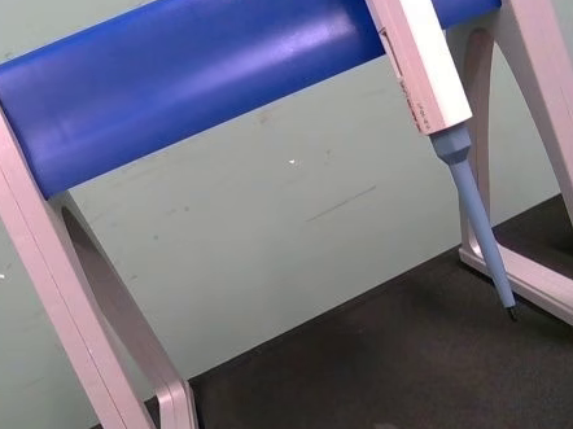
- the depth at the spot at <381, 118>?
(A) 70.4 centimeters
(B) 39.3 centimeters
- A
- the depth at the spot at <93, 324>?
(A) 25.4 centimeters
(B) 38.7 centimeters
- A
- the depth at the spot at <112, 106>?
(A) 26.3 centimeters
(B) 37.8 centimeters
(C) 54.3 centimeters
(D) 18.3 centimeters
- A
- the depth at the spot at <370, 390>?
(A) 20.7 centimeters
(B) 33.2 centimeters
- B
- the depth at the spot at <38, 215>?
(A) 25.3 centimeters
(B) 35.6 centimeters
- A
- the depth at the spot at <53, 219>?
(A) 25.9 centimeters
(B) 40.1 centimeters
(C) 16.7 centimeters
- A
